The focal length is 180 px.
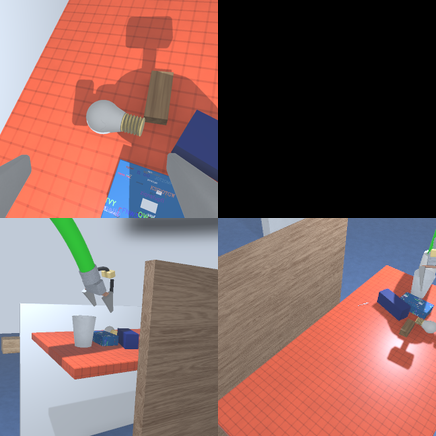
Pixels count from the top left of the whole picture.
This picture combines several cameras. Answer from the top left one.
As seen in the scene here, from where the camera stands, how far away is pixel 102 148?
9.97 inches

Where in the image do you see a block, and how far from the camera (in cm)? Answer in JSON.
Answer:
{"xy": [158, 97], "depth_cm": 23.7}

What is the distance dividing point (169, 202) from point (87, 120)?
13.1 centimetres

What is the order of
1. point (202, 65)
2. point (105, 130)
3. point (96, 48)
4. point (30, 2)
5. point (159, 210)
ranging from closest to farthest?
point (159, 210) → point (105, 130) → point (202, 65) → point (96, 48) → point (30, 2)

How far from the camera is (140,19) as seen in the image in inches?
12.90

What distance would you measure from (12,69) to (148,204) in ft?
1.898

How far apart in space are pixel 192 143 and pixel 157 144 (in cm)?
6.3

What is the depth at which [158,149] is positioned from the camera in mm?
236

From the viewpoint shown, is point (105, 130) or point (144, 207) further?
point (105, 130)

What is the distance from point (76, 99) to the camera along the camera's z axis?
0.293 metres

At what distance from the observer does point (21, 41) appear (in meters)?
0.599

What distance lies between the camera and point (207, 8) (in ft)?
1.002

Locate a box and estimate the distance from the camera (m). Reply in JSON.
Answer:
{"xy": [141, 194], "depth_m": 0.189}

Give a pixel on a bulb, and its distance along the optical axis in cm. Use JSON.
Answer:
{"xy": [112, 119], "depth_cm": 22.4}

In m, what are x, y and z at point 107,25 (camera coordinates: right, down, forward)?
(-0.002, -0.158, 0.339)

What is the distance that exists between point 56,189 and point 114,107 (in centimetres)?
13.5

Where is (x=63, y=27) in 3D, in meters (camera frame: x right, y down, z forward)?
(-0.090, -0.161, 0.362)

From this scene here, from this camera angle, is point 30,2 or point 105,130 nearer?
point 105,130

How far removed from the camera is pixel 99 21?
1.142 feet

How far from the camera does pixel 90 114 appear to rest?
0.753 ft
